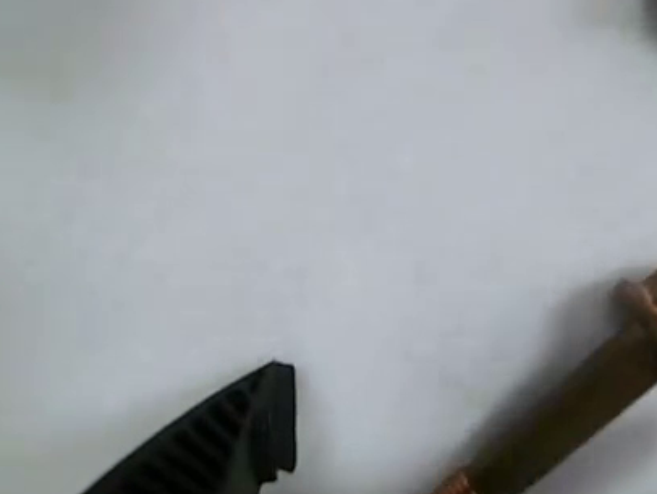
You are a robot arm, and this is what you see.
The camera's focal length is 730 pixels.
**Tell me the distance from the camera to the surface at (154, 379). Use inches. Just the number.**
4.8

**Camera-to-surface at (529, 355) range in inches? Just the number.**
4.7

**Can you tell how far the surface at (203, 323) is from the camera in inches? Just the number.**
4.7

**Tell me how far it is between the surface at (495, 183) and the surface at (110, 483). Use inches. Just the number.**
2.7

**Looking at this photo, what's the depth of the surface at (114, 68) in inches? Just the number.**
4.1

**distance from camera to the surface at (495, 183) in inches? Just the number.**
4.3

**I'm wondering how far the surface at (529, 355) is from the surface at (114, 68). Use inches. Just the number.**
3.1

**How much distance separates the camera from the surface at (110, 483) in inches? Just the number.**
3.8

